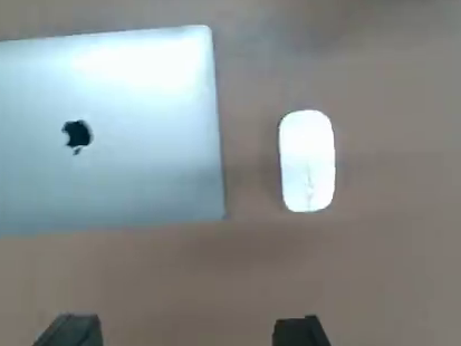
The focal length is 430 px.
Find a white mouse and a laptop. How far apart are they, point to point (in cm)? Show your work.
White mouse: pixel (306, 140), depth ≈ 46.6 cm
Laptop: pixel (85, 132), depth ≈ 46.8 cm
Gap in the image plane ≈ 23.9 cm
Depth gap = 46.8 - 46.6 = 0.2 cm
Total distance = √(gap in the image plane² + depth gap²) = √(23.9² + 0.2²) = 23.9 cm
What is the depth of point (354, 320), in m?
0.53
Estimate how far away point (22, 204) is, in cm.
48.8
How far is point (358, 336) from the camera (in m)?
0.53
